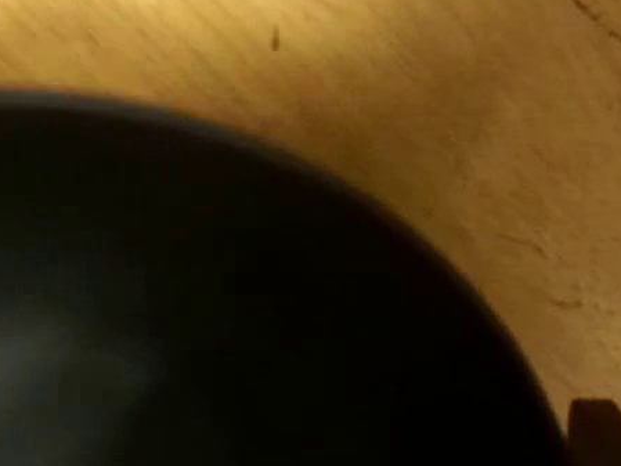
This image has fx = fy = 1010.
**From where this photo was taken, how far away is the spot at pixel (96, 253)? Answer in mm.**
I'd estimate 166 mm.

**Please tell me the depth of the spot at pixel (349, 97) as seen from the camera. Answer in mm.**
186 mm, roughly.

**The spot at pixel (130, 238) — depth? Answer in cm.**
That's 16.5 cm.

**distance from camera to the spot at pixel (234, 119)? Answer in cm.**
18.4 cm.

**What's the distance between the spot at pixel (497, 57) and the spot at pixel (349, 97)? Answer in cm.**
Approximately 2.8 cm.

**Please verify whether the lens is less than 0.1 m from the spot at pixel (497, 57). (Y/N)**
N

